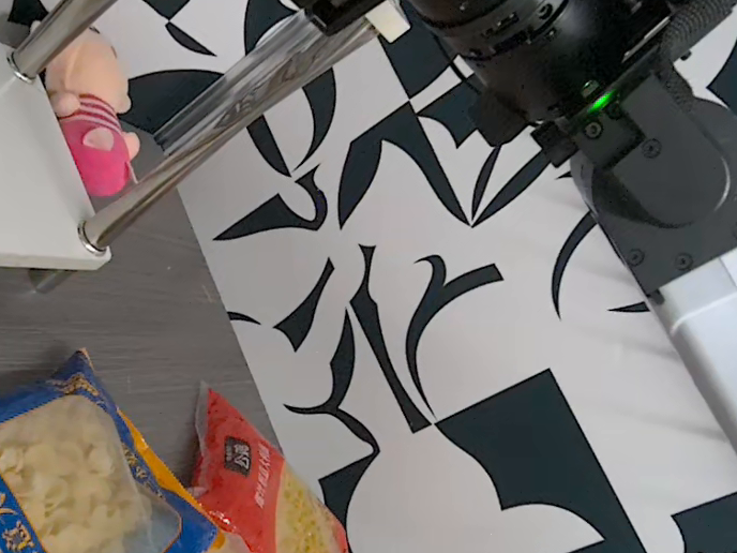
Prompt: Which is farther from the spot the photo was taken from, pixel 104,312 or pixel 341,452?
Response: pixel 341,452

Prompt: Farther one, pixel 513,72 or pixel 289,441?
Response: pixel 289,441

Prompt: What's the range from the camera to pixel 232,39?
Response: around 893 millimeters

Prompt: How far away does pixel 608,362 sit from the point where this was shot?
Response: around 793 millimeters

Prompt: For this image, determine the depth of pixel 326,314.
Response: around 893 millimeters

